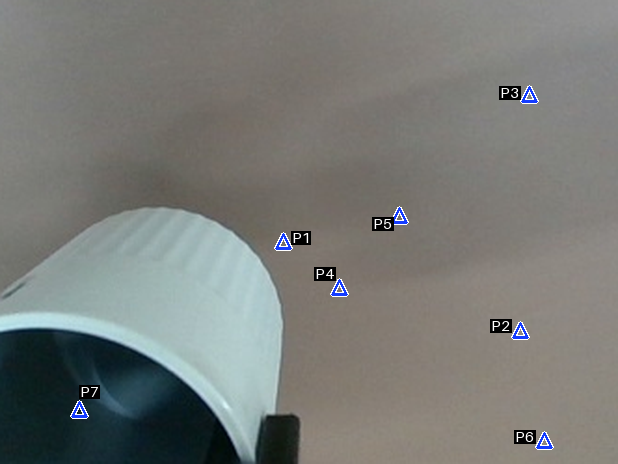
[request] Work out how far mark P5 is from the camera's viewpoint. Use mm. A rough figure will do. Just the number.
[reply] 329
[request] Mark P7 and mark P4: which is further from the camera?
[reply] mark P4
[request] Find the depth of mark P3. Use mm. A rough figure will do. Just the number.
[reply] 298
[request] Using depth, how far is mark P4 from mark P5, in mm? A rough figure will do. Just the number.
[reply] 48
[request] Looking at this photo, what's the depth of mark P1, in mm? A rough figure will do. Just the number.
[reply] 340
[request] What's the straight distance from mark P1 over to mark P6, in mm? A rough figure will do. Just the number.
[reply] 177
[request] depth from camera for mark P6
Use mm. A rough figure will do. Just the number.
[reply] 384
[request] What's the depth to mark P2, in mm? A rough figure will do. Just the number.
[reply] 353
